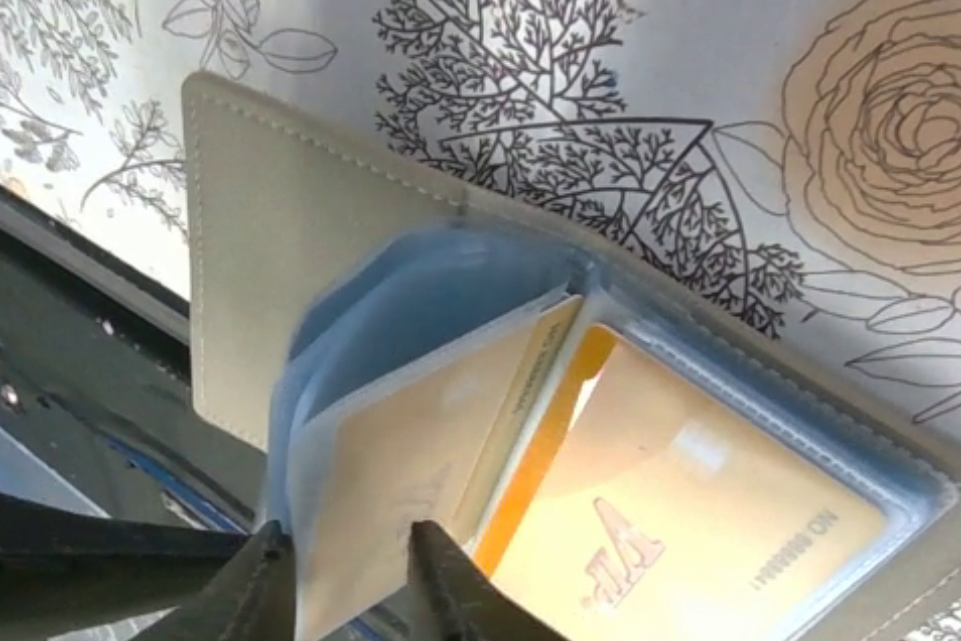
<question>Measuring x from the photo's centre, increasing to the right, is the card holder near 303,196's horizontal error positive or negative?</question>
<answer>negative</answer>
<question>Which side border of the image, right or left, has less space between it and the gold credit card near 671,531?</question>
<answer>right</answer>
<question>From the camera's view, which way should the gripper move to get away from the gold credit card near 671,531: right or left?</question>
<answer>left</answer>
